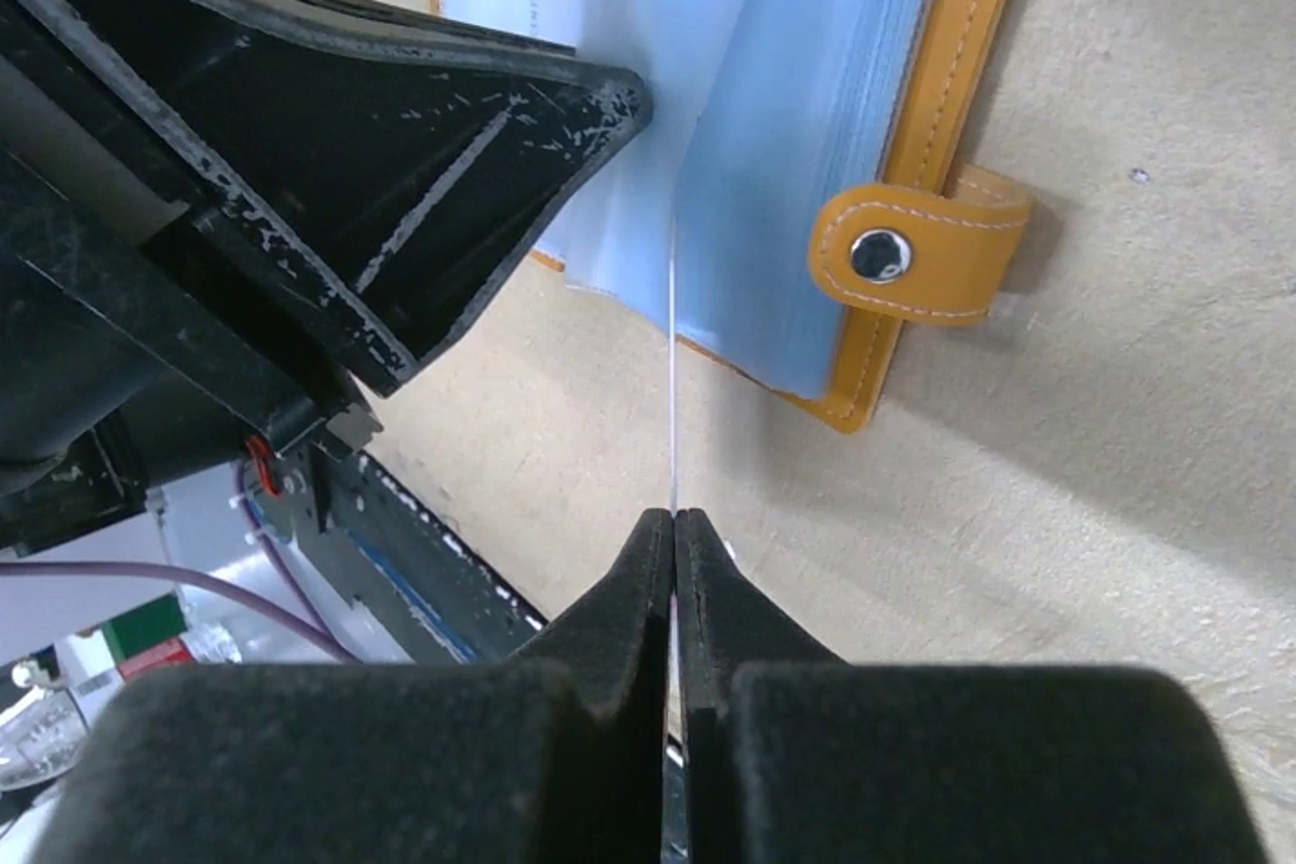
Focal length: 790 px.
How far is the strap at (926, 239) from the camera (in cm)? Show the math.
Actual size ≈ 3.2 cm
Edge pixels: (821, 213), (1007, 260)
Apparent size = √((1007 - 821)² + (260 - 213)²) = 192 px
Distance = focal length · actual size / apparent size = 790 · 3.2 / 192 = 13.2 cm
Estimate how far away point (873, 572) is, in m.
0.192
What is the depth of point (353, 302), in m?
0.140
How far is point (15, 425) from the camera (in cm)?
12.5
